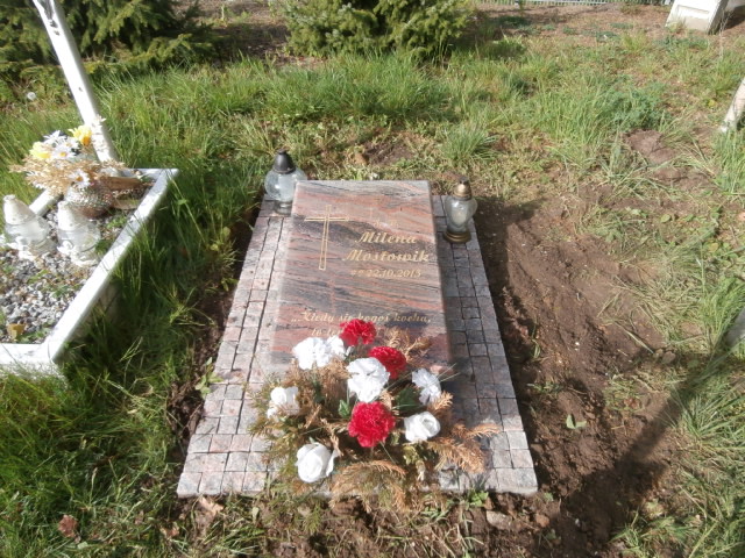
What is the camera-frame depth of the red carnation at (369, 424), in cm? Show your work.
Opposite edges: (347, 425), (395, 425)
Physical size across the line of sight ≈ 9.8 cm
Size in pixels = 395 − 347 = 48 px
Focal length ≈ 520 px
Depth = focal length × physical size ÷ size in pixels = 520 × 9.8 ÷ 48 = 106.2 cm
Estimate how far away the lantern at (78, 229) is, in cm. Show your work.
Opposite edges: (74, 205), (77, 265)
Physical size across the line of sight ≈ 18.0 cm
Size in pixels = √((77 − 74)² + (265 − 205)²) = 60 px
Depth = focal length × physical size ÷ size in pixels = 520 × 18.0 ÷ 60 = 156.0 cm
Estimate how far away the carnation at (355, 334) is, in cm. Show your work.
Opposite edges: (339, 333), (376, 333)
Physical size across the line of sight ≈ 10.0 cm
Size in pixels = 376 − 339 = 37 px
Depth = focal length × physical size ÷ size in pixels = 520 × 10.0 ÷ 37 = 140.5 cm
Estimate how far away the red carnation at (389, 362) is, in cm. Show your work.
Opposite edges: (375, 346), (401, 373)
Physical size across the line of sight ≈ 8.5 cm
Size in pixels = √((401 − 375)² + (373 − 346)²) = 37 px
Depth = focal length × physical size ÷ size in pixels = 520 × 8.5 ÷ 37 = 119.5 cm
